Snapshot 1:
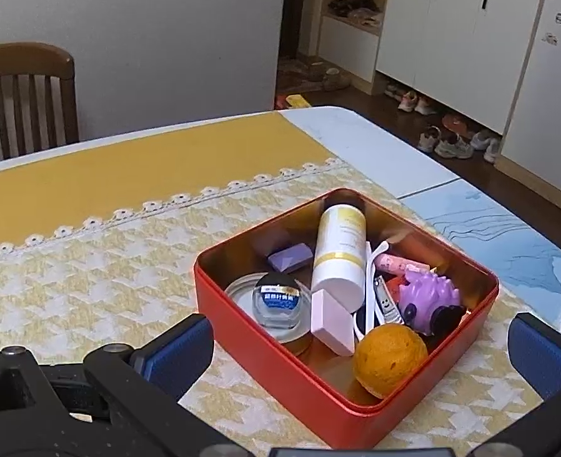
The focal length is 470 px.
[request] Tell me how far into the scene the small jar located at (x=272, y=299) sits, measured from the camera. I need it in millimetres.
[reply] roughly 349 mm
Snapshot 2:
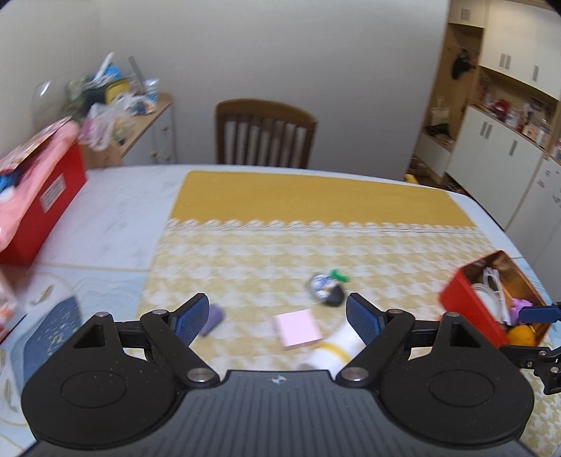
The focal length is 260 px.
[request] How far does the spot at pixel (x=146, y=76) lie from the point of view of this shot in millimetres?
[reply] roughly 880 mm
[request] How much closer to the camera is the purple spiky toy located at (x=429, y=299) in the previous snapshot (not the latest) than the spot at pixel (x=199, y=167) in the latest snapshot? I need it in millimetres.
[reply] 202 mm
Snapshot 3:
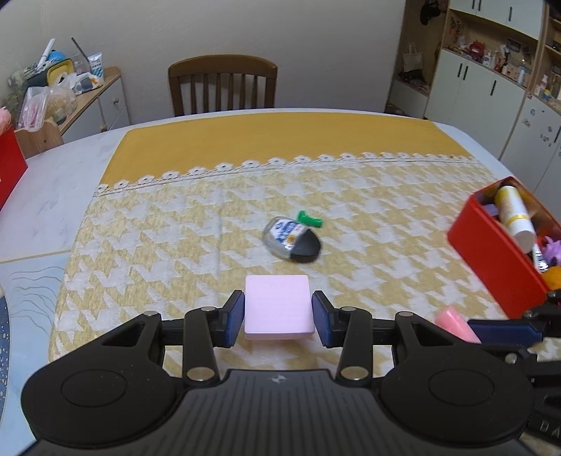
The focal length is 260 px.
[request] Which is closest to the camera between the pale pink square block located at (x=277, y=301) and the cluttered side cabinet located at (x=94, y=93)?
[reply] the pale pink square block
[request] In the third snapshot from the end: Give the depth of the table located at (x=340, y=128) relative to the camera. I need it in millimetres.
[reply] roughly 712 mm
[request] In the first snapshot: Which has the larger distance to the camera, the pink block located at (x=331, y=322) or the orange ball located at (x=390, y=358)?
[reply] the pink block
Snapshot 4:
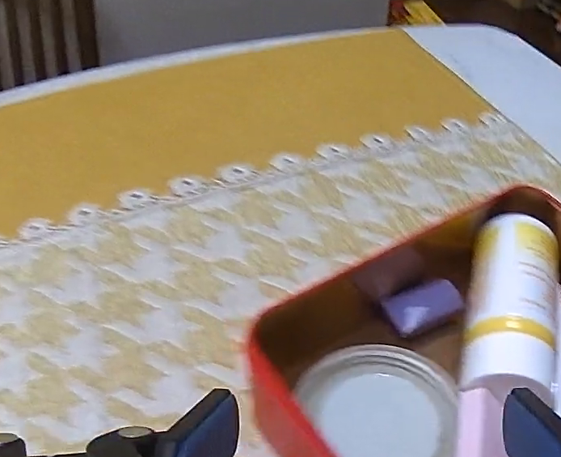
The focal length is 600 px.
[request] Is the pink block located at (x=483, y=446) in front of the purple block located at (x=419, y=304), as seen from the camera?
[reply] yes
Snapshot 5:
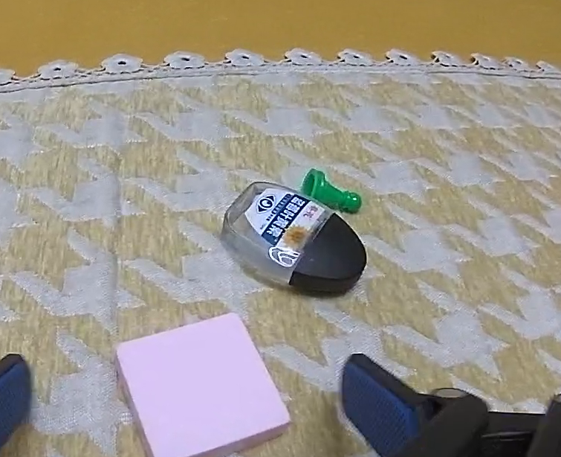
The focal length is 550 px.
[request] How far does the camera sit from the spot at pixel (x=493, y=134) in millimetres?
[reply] roughly 304 mm
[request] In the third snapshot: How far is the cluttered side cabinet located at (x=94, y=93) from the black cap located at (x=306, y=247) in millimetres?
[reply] roughly 811 mm
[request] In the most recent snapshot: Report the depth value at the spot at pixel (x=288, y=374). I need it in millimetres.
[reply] roughly 179 mm
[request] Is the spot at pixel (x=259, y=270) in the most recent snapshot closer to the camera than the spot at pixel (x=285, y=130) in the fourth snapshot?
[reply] yes
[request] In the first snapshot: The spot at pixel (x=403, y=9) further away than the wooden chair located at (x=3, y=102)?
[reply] yes
